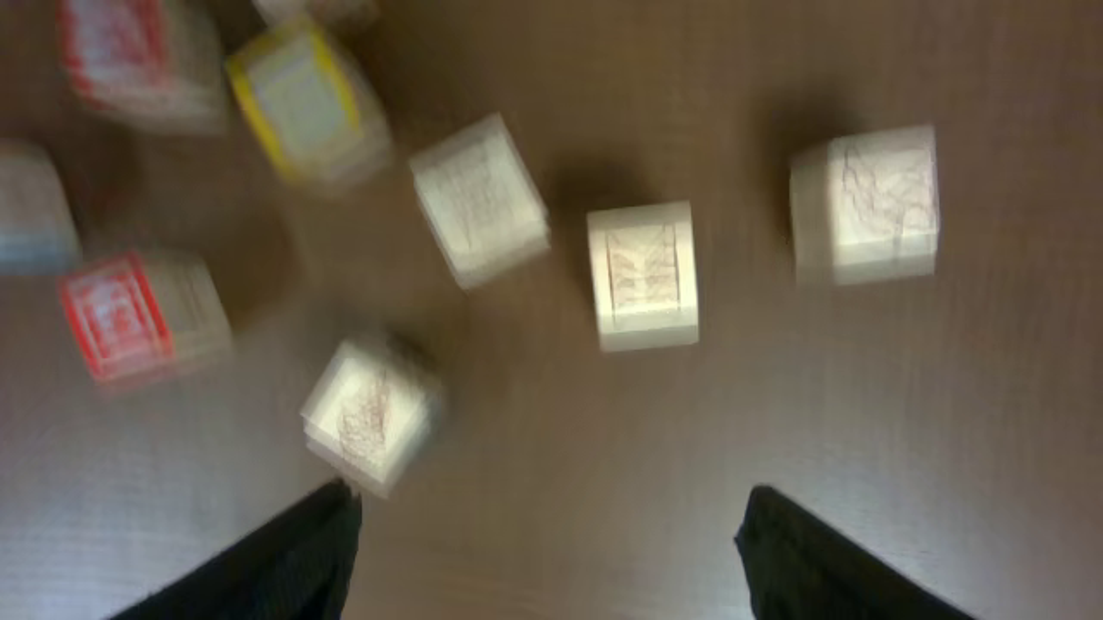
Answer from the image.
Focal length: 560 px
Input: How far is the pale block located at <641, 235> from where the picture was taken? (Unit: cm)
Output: That's 16.2cm.
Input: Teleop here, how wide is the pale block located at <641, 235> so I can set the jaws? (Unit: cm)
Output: I'd estimate 3.0cm.
